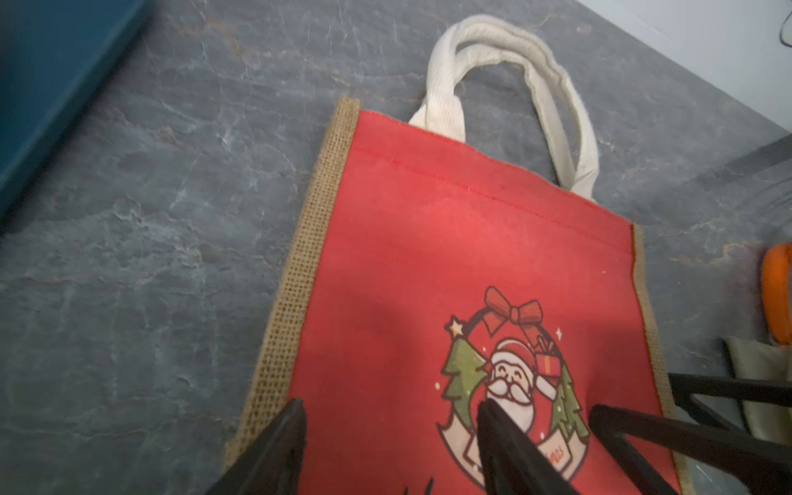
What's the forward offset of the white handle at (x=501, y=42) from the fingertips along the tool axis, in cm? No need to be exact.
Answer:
22 cm
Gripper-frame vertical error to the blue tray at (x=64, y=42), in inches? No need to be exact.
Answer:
Up 4 in
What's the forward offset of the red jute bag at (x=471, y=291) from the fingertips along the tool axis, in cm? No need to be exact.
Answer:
7 cm
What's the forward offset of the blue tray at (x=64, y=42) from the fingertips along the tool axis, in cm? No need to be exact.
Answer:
11 cm
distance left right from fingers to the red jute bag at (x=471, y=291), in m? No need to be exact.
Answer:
Right 0.05 m
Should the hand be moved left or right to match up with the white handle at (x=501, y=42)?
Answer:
Right
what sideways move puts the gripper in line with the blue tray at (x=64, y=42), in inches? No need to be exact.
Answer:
Left 6 in
